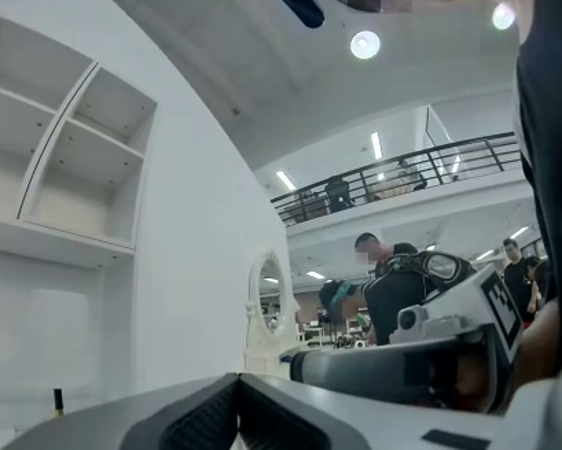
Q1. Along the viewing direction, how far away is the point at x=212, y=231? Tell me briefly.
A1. The camera is 114.6 centimetres from the point at x=212, y=231.

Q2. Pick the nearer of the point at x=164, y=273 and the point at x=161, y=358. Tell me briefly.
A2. The point at x=161, y=358.

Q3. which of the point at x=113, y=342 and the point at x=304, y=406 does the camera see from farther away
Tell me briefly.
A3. Looks like the point at x=113, y=342.

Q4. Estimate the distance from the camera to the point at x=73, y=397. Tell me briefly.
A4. 27.1 centimetres, roughly.

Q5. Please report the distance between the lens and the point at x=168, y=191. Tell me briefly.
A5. Somewhere near 91.7 centimetres.

